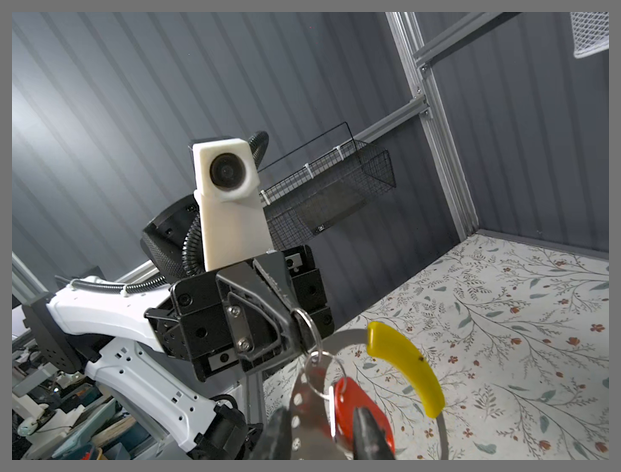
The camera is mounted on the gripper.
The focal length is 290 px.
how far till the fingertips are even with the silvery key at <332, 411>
~0.3 inches
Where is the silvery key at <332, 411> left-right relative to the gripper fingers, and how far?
0.2 inches to the right
